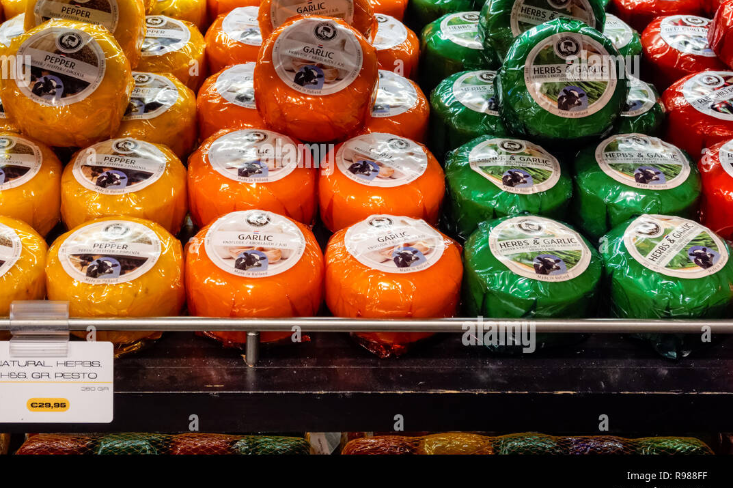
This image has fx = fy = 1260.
Query: What's the z-distance of the green wrapped cheese wheel near (530, 273) from the camera? Reply in plain English.
Result: It's 105.0 cm away.
Query: How do the white price tag and the red wrapped cheese wheel near (315, 80) compare, which is closer to the camera? Reply in plain English.
Result: The white price tag, it seems.
Query: In terms of distance from the camera, does the point at (212, 3) exceed the point at (329, 407)? Write 1 for yes and 0 for no.
Result: 1
Query: Give me the range from the camera to the point at (108, 177). Reply in plain English.
Result: The camera is 113.0 cm from the point at (108, 177).
